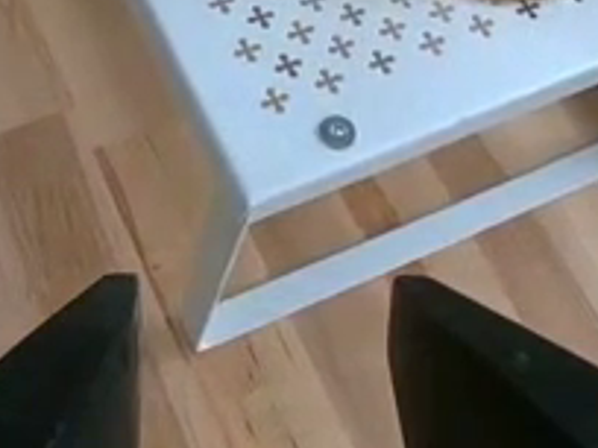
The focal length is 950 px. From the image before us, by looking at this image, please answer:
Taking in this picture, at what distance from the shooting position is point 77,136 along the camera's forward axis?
0.397 m

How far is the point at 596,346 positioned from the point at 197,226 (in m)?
0.170

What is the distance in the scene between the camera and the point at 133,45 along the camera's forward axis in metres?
0.417

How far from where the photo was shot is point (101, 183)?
0.392m

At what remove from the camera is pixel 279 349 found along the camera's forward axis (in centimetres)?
38.2

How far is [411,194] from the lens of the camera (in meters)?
0.420

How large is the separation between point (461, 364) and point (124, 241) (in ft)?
1.016

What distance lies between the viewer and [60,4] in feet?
1.371

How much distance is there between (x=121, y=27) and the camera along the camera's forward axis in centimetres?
41.9

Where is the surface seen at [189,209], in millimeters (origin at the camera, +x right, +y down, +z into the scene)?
(-47, -6, 395)

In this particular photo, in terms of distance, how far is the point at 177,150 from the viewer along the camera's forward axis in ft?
1.323

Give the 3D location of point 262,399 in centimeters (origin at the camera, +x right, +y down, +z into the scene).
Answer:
(-1.5, 6.7, 37.4)

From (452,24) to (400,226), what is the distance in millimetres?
158

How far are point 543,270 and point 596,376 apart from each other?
34.5 centimetres

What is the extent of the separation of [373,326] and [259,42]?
0.173 meters

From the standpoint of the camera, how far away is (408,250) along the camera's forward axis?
408 mm

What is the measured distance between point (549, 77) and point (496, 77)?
0.049ft

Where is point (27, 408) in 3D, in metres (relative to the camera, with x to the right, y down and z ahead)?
(-0.021, 0.014, 0.071)
